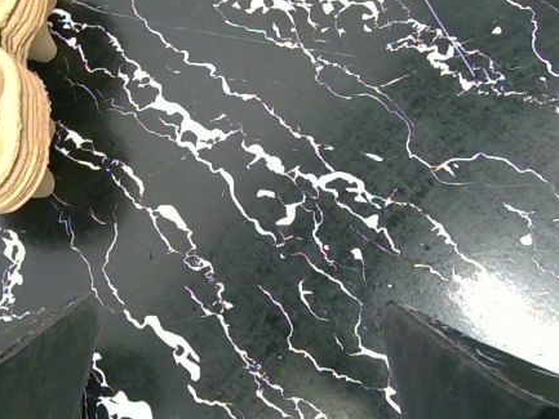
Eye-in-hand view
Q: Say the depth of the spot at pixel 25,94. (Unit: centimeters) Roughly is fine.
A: approx. 30 centimeters
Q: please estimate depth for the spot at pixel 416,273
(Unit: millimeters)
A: approx. 289 millimeters
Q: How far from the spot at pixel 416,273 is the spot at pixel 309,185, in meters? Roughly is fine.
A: approx. 0.08 meters
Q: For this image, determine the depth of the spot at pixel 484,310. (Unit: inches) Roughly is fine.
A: approx. 11 inches
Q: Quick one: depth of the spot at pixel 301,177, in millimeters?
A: approx. 317 millimeters
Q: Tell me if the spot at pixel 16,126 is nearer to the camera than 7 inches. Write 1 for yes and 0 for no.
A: 0
